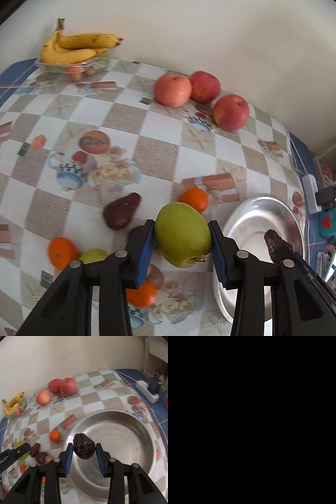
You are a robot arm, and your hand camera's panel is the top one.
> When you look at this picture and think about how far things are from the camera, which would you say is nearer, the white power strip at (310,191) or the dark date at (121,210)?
the dark date
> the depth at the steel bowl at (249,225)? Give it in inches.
8.9 inches
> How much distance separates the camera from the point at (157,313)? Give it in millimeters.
136 millimeters
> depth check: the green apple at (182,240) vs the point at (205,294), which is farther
the point at (205,294)
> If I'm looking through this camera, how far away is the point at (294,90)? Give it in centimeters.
31.3 centimeters
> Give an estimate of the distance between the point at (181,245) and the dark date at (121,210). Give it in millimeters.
99 millimeters
